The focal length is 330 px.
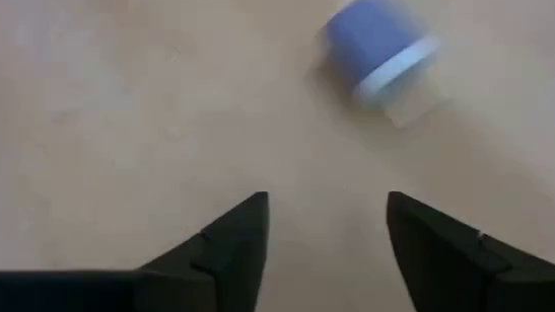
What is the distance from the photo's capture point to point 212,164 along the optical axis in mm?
135

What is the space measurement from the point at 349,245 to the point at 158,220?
0.244ft

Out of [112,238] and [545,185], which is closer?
[112,238]

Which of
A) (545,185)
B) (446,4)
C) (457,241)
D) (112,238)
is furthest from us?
(446,4)

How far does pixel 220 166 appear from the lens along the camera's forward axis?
13.5 centimetres

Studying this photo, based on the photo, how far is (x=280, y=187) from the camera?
13.5cm

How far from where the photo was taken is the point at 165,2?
0.154 metres

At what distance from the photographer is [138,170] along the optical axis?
0.431ft

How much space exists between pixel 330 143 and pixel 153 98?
77 millimetres

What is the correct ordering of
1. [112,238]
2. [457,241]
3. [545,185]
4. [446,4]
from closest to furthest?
[457,241] < [112,238] < [545,185] < [446,4]

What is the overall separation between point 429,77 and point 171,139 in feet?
0.410

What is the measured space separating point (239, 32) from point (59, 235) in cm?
11.0

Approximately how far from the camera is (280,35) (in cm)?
15.6

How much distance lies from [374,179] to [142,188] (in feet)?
0.310

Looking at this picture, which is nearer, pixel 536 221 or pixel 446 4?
pixel 536 221

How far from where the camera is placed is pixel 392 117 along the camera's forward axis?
0.492 feet

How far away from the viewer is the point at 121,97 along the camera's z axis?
13.9 centimetres

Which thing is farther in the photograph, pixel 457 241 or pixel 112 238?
pixel 112 238

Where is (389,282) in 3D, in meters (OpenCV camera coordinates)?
(0.044, 0.050, 0.129)

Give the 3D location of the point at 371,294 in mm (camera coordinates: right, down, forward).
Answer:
(37, 54, 126)

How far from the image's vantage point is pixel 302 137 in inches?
5.62

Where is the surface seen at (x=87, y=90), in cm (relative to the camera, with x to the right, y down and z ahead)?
(-7.8, -2.7, 13.8)

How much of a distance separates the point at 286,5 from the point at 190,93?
0.066m
